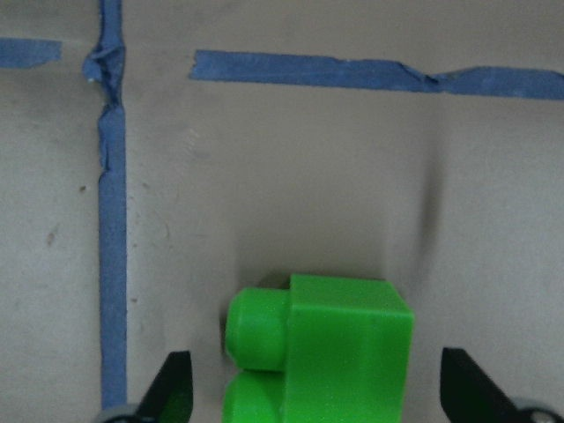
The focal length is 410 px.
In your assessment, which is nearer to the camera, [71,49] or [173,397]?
[173,397]

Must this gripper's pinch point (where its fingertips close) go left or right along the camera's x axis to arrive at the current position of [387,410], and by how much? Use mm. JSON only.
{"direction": "right", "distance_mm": 20}

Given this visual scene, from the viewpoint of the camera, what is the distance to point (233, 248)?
154 millimetres

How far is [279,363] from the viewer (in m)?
0.133

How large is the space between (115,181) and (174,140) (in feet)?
0.088

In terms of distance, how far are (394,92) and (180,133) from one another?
0.255ft

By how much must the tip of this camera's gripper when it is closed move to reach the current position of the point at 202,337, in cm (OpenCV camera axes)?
(-4.4, -0.8, 0.0)

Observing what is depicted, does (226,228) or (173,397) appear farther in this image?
(226,228)

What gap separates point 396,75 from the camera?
5.66 inches

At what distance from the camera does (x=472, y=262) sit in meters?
0.154

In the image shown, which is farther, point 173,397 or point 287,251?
point 287,251

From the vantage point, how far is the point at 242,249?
0.154 metres

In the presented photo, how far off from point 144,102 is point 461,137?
114 mm

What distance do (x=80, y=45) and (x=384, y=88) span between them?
108 millimetres

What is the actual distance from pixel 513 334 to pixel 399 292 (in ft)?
0.158

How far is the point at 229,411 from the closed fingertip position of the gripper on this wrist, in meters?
0.039

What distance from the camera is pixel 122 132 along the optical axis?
147mm

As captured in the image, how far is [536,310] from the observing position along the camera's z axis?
0.157 meters

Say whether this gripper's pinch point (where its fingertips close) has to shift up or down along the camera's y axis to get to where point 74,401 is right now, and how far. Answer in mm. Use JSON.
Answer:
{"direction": "down", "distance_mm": 19}

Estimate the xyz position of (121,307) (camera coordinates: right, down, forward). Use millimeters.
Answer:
(-63, 37, 158)

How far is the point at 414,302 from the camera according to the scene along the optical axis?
0.157 metres

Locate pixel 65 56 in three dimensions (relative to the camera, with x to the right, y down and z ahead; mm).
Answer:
(-77, -54, 143)

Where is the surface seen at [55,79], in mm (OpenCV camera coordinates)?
(-81, -47, 145)

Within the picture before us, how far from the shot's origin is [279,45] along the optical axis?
14.3 cm

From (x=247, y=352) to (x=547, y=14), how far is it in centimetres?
15.4
